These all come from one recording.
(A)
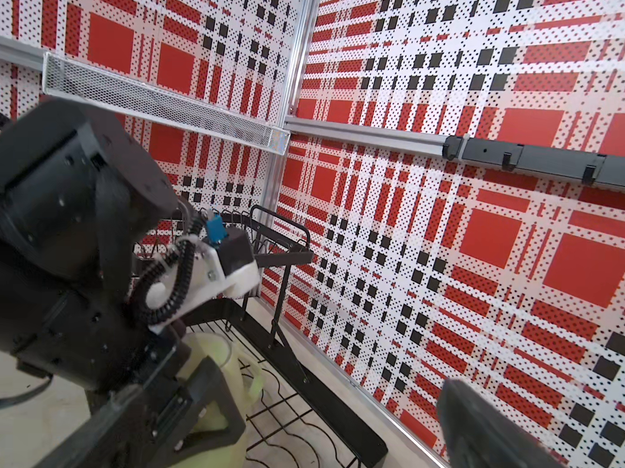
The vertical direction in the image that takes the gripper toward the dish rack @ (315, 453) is down.
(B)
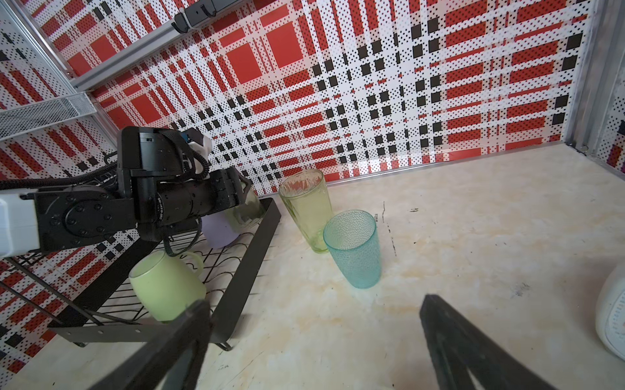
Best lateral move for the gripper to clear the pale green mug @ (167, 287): right.
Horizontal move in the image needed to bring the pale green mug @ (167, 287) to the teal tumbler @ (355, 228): right.
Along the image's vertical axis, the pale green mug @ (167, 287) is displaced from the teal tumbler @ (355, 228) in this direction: down.
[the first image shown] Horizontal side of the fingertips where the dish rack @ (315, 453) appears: right
